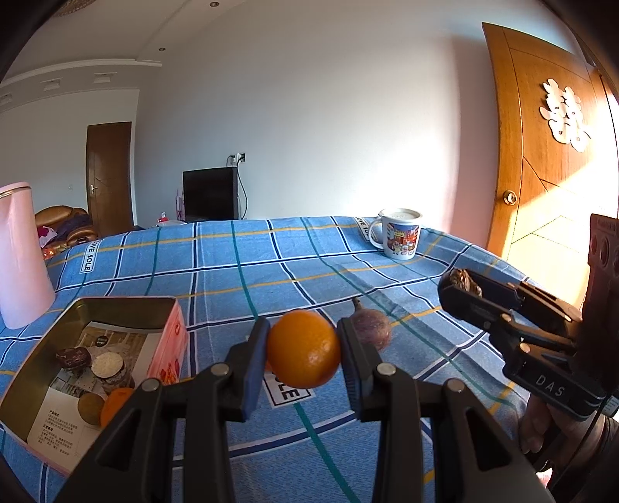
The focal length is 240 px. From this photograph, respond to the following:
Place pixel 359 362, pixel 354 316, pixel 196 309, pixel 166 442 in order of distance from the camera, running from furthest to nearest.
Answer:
pixel 196 309 → pixel 354 316 → pixel 359 362 → pixel 166 442

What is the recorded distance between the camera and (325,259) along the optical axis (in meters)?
0.458

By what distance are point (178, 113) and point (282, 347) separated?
9.783ft

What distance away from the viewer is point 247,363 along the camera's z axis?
0.269 feet

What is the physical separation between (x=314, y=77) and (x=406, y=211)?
1.236 m

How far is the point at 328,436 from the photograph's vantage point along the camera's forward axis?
13.6 centimetres

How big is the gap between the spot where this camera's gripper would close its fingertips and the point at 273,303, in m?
0.183

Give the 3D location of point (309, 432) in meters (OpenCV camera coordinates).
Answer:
(0.005, 0.120, 0.139)

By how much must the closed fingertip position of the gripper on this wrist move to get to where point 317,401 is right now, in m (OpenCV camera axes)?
(0.012, 0.075, 0.037)

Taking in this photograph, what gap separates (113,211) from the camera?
122.60 inches

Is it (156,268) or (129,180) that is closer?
(156,268)

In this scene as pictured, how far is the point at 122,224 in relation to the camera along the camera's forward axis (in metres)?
3.346

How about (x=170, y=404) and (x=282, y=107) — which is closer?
(x=170, y=404)

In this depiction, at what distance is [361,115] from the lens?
1091 mm

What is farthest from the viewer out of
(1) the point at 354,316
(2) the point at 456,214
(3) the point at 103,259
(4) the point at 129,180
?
(4) the point at 129,180

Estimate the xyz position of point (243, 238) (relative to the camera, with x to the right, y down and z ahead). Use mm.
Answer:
(-117, -51, 455)

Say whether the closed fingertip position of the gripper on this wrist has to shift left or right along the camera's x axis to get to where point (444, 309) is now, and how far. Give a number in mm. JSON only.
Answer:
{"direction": "right", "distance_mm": 95}

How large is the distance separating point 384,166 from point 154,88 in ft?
11.808

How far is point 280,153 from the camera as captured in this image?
146.6 centimetres

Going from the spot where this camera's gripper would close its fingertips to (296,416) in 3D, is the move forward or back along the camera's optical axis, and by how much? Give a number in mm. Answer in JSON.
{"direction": "forward", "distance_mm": 23}

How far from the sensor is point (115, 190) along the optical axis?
10.013 ft

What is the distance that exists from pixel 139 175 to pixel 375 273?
166.80 inches

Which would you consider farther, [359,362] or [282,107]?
[282,107]

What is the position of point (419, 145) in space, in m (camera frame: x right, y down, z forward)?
(0.592, -0.604, 0.980)

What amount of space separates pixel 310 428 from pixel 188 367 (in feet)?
0.405

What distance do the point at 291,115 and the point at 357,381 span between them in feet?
5.297

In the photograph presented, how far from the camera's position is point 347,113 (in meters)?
1.129
